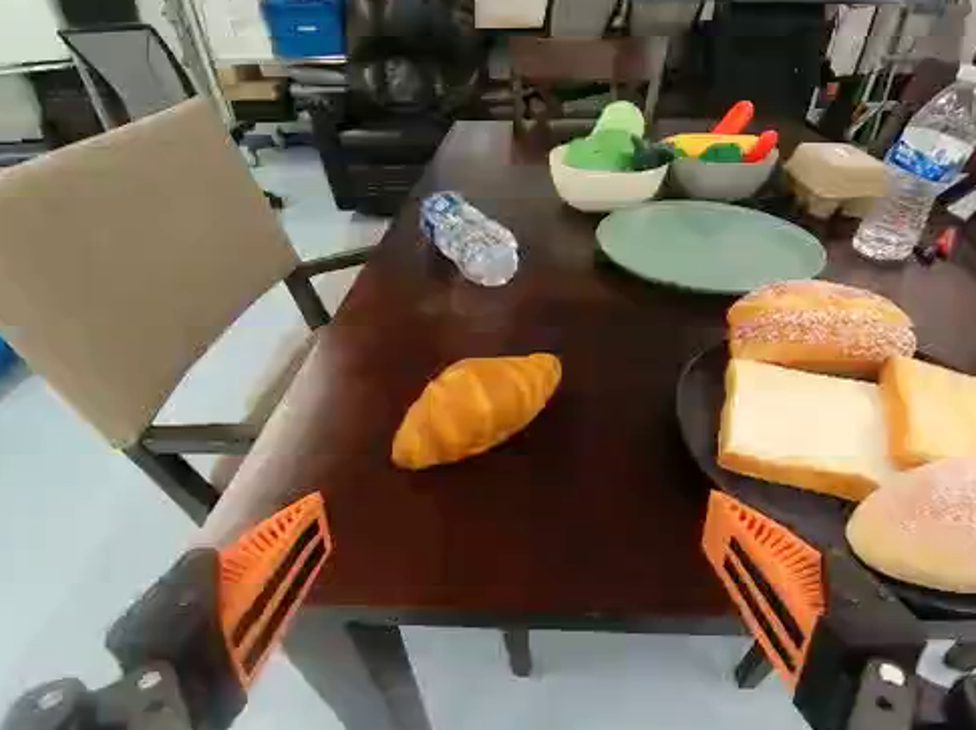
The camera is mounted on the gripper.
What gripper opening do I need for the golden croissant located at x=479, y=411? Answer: approx. 65 mm
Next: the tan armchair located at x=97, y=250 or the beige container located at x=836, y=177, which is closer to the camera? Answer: the tan armchair
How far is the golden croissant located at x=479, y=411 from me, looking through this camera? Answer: approx. 310 mm
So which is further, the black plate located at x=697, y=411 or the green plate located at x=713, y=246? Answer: the green plate
